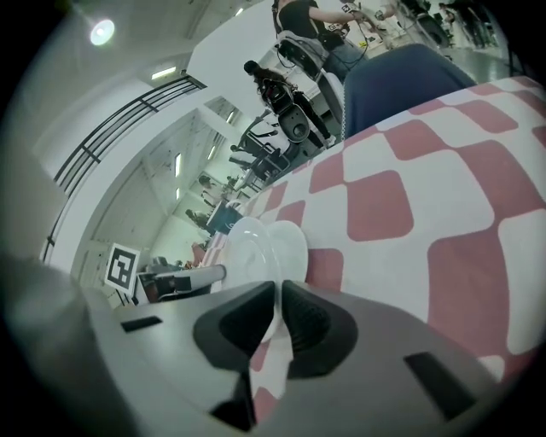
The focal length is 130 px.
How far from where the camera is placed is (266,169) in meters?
2.054

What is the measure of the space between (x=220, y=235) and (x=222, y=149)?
478.5 cm

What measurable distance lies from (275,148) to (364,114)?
2.273m

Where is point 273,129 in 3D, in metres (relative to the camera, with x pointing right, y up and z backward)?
(-0.088, 1.724, -2.214)

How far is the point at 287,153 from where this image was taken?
90.31 inches

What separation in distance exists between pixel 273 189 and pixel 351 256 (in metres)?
0.272

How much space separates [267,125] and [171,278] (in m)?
2.711

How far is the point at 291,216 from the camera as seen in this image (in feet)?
0.717

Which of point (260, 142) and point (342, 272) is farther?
point (260, 142)

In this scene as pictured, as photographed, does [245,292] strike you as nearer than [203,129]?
Yes

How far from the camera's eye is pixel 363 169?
147 millimetres

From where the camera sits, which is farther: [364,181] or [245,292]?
[364,181]

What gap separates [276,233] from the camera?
207mm

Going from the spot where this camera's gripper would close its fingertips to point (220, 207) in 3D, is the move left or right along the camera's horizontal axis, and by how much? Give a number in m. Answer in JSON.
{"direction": "left", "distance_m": 0.132}

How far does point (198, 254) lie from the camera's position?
11.989 feet

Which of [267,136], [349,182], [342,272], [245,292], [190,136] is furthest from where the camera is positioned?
[190,136]

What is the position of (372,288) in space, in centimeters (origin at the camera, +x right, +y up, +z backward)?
(7.5, -5.6, -8.2)

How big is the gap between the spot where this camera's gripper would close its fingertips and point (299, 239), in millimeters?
69

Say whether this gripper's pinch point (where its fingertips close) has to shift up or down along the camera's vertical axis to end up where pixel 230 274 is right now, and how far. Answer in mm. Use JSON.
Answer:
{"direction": "down", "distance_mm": 27}

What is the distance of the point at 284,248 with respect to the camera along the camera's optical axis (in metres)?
0.177

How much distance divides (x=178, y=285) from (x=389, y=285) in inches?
8.97

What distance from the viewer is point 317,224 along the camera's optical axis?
16.4cm

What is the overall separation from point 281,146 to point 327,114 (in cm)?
136.6

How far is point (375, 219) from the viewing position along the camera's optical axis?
108 millimetres

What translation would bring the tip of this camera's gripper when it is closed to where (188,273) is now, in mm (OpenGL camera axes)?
(-115, -23, -41)

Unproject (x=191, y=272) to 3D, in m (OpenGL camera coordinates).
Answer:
(-0.119, -0.075, -0.150)

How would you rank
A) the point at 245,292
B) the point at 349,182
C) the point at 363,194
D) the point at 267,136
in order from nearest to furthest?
the point at 245,292
the point at 363,194
the point at 349,182
the point at 267,136
